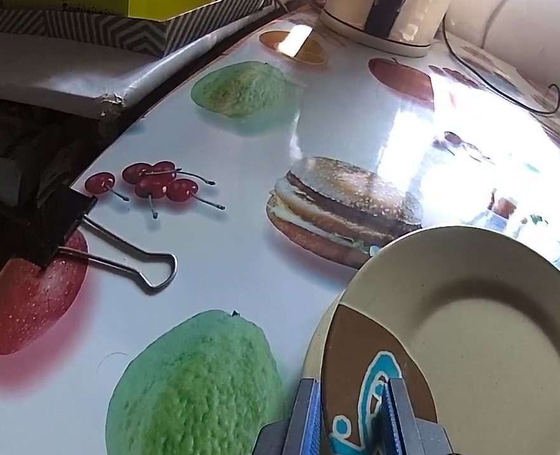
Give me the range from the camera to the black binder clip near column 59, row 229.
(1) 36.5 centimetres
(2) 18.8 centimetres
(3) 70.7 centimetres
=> 2
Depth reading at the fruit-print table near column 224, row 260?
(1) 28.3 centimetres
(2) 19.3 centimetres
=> 2
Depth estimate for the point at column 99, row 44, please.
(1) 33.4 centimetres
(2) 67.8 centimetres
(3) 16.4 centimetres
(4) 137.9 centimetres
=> 1
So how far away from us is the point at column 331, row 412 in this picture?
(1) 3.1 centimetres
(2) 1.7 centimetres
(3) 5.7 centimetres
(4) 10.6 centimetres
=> 4
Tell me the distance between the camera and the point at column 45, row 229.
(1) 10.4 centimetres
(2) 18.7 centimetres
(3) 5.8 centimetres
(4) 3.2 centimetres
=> 2
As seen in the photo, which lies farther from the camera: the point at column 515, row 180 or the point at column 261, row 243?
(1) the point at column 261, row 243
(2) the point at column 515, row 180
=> 2
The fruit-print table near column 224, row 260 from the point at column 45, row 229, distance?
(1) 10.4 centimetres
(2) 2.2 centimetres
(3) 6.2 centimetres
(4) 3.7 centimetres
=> 1
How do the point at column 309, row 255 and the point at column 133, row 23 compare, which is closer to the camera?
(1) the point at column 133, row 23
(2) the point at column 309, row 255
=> 2
